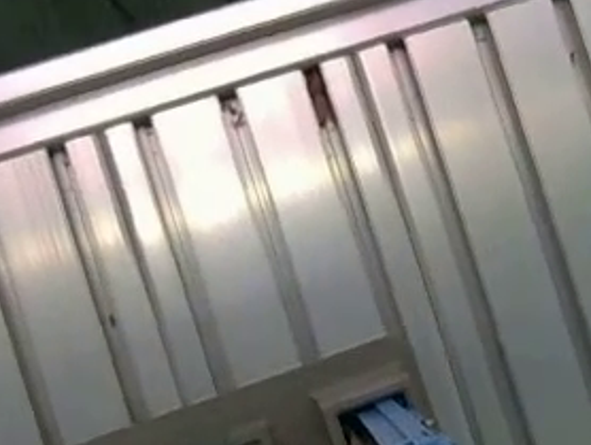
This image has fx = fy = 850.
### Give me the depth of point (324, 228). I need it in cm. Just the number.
38.1

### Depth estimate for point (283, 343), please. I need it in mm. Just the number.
375

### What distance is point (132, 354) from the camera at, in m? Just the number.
0.373

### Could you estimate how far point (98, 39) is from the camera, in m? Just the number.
1.229

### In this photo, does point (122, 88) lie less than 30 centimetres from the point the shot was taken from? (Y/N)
N.

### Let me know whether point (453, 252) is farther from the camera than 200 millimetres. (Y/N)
Y.

